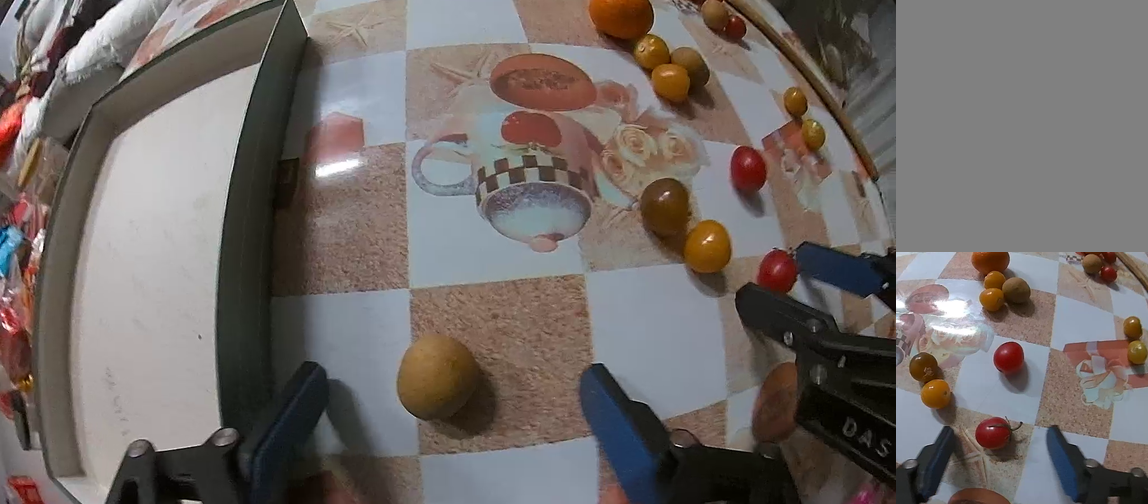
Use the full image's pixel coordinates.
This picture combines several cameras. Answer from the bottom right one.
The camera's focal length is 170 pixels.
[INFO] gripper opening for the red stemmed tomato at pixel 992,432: 2.5 cm
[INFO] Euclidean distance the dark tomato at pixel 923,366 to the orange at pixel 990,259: 11.6 cm
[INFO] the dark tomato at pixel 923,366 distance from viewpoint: 11.9 cm
